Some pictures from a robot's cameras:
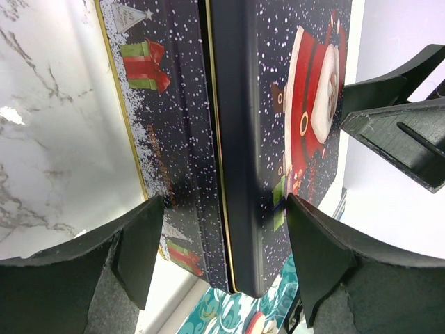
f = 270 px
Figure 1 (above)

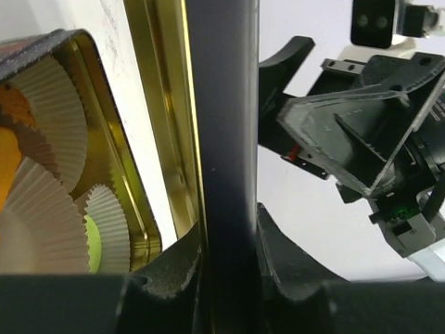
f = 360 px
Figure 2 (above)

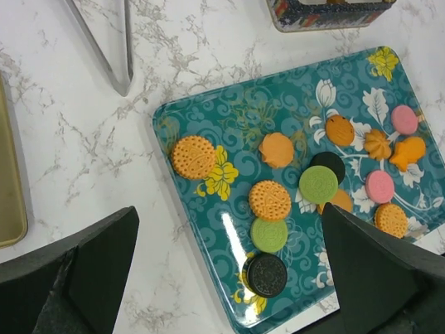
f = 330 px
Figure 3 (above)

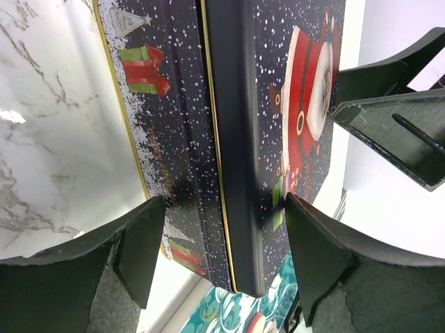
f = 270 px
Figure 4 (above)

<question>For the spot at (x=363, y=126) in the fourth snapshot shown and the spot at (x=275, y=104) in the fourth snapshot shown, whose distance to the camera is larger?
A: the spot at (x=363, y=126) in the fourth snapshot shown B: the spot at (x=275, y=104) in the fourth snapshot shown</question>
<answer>A: the spot at (x=363, y=126) in the fourth snapshot shown</answer>
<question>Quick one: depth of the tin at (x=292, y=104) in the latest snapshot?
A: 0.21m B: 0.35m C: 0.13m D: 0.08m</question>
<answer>C: 0.13m</answer>
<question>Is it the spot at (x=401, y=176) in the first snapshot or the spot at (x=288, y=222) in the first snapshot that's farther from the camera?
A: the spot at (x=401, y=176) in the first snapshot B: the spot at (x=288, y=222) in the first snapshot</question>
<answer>A: the spot at (x=401, y=176) in the first snapshot</answer>
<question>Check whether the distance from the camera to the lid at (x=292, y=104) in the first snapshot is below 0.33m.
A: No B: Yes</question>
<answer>B: Yes</answer>
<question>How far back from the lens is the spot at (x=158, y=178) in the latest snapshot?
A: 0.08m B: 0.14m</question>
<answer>B: 0.14m</answer>
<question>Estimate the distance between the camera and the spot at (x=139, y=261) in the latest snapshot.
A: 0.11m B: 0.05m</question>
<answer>A: 0.11m</answer>
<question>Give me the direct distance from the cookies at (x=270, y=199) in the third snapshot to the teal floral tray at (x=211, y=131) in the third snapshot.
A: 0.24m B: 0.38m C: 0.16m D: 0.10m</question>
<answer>D: 0.10m</answer>
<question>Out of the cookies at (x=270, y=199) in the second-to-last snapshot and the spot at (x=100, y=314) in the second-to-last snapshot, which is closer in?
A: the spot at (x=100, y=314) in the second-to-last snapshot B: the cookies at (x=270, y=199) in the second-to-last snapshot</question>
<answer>A: the spot at (x=100, y=314) in the second-to-last snapshot</answer>
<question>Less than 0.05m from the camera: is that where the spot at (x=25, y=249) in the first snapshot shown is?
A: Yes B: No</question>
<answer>B: No</answer>
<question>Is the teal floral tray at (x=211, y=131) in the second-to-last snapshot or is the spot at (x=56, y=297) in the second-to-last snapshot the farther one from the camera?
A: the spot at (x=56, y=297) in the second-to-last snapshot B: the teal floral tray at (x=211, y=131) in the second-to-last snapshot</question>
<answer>B: the teal floral tray at (x=211, y=131) in the second-to-last snapshot</answer>
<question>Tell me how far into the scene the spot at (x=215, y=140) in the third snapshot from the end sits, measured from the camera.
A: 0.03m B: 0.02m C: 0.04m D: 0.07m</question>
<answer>D: 0.07m</answer>
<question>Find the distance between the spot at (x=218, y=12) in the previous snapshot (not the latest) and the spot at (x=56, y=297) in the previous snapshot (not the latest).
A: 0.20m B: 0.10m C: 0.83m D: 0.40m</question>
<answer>D: 0.40m</answer>
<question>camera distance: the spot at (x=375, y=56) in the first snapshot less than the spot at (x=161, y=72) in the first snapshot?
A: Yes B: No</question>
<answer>B: No</answer>
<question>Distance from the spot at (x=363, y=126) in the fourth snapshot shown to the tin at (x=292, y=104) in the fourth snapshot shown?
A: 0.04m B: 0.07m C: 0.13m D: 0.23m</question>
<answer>B: 0.07m</answer>
